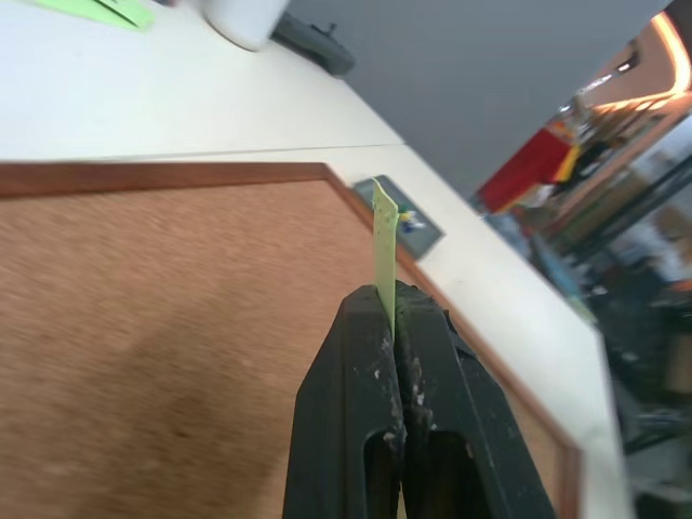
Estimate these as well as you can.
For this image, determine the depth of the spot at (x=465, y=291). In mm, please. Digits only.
429
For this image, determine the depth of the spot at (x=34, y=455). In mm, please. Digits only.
115
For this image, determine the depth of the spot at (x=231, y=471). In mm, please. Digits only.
144
